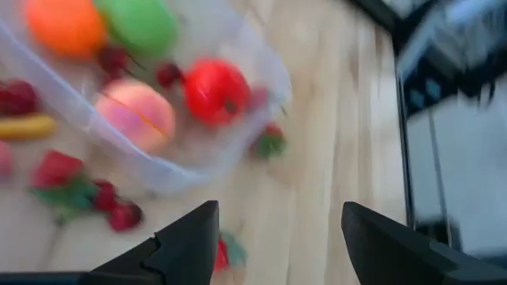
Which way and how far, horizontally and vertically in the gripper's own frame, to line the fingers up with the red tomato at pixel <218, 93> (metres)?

0.042 metres to the left; 0.028 metres up.

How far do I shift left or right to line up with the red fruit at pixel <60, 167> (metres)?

0.134 metres to the left.

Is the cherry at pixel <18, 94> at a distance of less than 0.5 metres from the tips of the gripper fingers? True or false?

True.

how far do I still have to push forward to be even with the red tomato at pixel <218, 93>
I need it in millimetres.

154 millimetres.

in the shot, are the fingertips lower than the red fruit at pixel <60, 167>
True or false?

True.

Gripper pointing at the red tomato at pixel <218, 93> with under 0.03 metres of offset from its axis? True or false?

False.

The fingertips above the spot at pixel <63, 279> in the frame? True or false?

True.

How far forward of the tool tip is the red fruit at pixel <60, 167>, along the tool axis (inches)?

2.9 inches.

